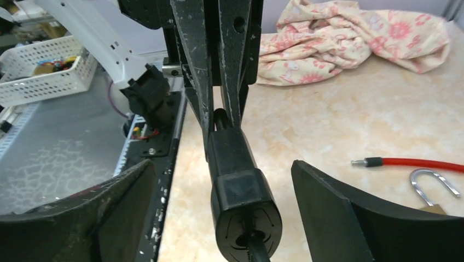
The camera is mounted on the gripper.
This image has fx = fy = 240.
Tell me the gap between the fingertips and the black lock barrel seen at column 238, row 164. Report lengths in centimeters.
4.3

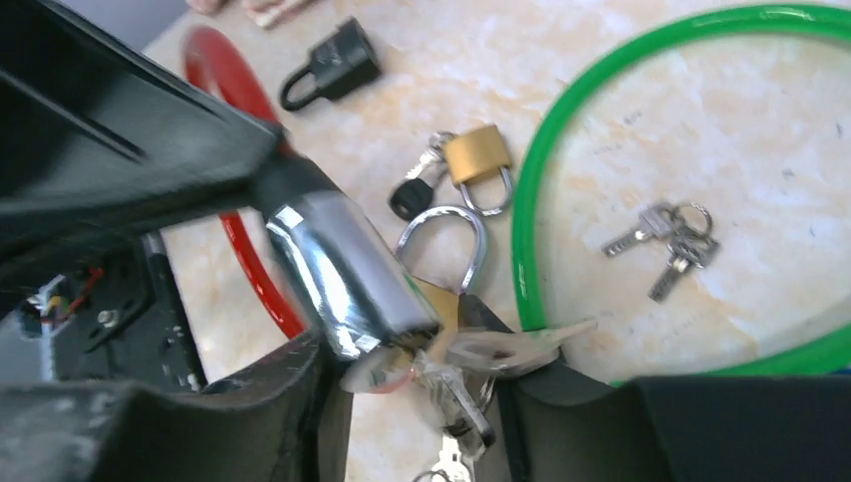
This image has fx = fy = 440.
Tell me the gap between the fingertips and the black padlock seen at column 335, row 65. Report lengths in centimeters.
25.0

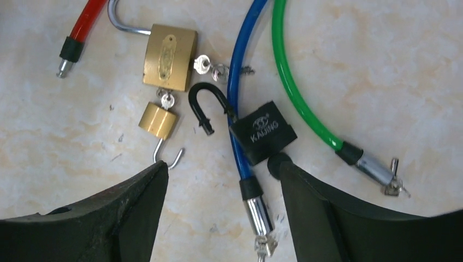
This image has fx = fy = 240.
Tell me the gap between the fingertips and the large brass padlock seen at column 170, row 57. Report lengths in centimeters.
15.9

